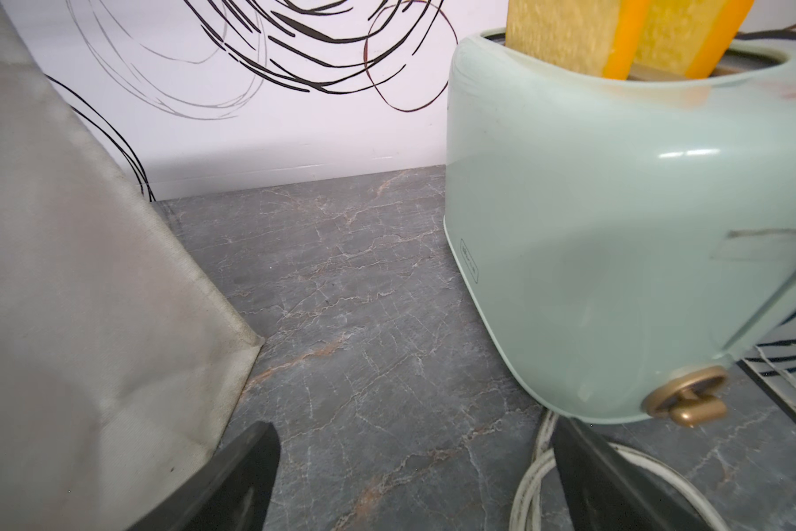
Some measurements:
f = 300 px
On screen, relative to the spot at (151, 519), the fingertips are higher.
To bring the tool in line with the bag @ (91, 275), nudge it left.
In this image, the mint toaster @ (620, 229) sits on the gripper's right.
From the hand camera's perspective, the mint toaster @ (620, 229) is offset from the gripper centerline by 5 centimeters up.
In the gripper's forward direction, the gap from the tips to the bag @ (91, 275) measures 5 centimeters.
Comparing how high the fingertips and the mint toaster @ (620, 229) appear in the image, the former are lower.
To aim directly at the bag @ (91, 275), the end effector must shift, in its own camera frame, up.
